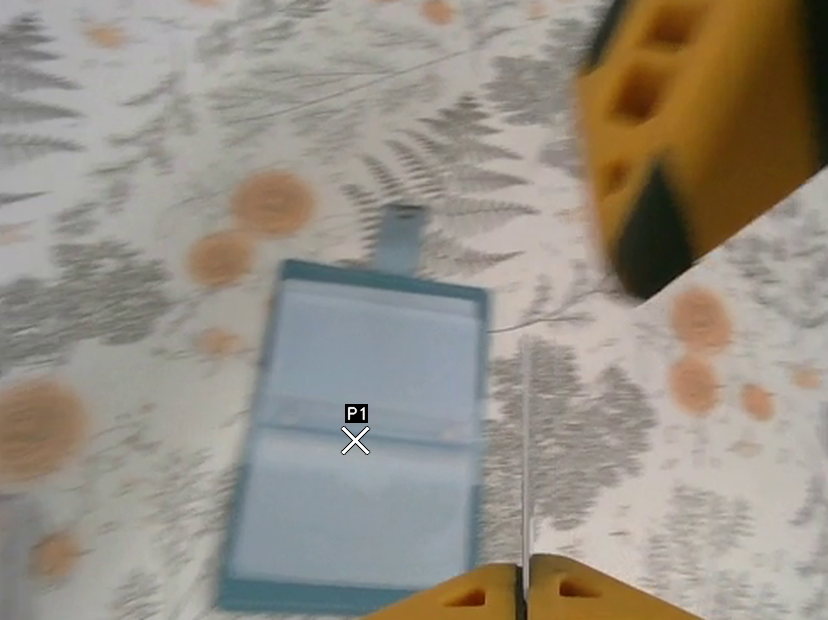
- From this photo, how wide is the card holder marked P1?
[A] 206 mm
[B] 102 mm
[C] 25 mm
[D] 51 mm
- B
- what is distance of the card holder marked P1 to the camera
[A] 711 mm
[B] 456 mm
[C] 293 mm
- C
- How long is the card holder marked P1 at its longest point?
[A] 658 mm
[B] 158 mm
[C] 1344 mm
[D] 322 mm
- B
